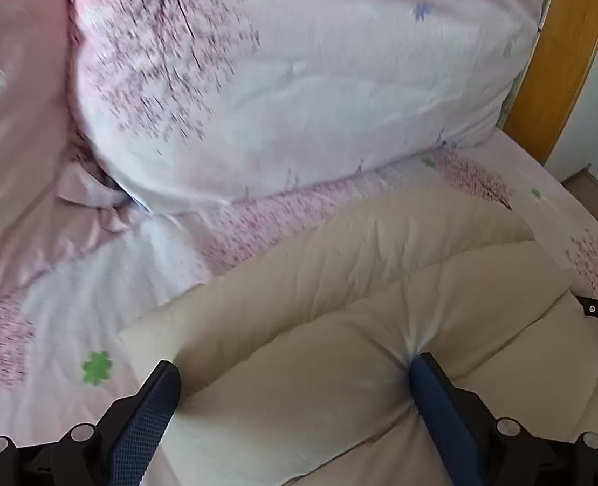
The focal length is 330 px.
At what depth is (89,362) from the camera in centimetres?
15.2

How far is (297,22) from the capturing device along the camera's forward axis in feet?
0.647

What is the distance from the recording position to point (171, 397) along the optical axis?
0.328 ft

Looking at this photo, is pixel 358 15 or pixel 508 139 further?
pixel 508 139

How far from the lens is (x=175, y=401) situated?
4.04 inches

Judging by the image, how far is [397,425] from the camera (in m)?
0.099

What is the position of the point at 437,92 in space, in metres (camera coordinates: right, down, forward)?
(0.134, -0.149, 0.282)

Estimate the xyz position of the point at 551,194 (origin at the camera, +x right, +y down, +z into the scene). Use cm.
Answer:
(40.7, -8.9, 42.3)

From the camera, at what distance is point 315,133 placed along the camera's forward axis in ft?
0.864

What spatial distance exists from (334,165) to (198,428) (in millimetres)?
251

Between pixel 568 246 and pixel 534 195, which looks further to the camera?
pixel 534 195

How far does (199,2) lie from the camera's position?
16.9cm

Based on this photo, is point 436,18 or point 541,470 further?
point 436,18

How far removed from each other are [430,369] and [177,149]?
0.718 feet

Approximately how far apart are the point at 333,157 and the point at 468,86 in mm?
174

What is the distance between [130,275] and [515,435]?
0.691 feet

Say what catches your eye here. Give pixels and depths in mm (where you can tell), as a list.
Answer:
- floral bed sheet (28, 301): 159 mm
- cream quilted puffer jacket (405, 312)

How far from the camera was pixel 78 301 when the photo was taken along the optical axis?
171 millimetres
